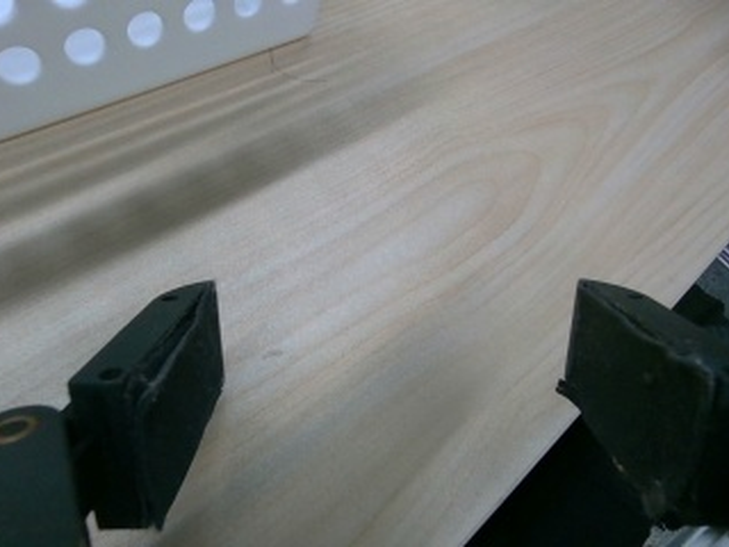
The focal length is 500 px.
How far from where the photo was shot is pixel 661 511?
0.072 metres

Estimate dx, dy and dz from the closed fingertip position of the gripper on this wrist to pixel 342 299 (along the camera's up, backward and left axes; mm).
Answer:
(1, -11, 14)

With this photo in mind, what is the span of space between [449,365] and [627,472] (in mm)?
49

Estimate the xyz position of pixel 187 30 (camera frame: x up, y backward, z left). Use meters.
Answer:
(0.064, -0.128, 0.046)

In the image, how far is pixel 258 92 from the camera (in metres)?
0.149

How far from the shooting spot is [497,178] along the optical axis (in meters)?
0.156

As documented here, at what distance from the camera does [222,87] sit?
0.146 m

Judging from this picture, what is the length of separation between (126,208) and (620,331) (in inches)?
4.39

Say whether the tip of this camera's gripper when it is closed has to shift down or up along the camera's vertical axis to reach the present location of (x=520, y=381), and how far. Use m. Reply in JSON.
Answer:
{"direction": "down", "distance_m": 0.020}

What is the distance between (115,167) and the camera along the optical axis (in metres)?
0.126

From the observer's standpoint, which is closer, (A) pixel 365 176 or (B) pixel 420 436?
(B) pixel 420 436

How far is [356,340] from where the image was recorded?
120mm

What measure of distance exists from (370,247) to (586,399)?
2.56 inches

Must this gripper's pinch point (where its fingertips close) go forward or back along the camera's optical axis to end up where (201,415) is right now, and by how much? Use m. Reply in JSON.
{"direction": "back", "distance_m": 0.031}

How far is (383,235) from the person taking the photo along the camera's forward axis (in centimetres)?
13.6

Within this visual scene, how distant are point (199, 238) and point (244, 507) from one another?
0.063 metres

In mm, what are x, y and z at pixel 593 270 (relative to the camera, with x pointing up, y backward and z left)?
(1, -148, -68)

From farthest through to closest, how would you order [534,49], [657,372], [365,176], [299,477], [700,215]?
[534,49] > [700,215] > [365,176] > [299,477] > [657,372]

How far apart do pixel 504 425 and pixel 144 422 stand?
86 millimetres

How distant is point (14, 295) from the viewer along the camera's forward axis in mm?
106

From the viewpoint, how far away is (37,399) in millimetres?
98

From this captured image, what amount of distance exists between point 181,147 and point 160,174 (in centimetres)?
1.1

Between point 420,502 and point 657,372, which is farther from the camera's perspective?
point 420,502

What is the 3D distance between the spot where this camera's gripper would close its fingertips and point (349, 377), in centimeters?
2.0

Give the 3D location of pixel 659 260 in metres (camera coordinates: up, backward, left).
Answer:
(0.004, -0.156, -0.093)

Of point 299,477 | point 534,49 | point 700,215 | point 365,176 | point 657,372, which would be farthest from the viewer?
point 534,49

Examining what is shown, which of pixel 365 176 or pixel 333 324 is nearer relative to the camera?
pixel 333 324
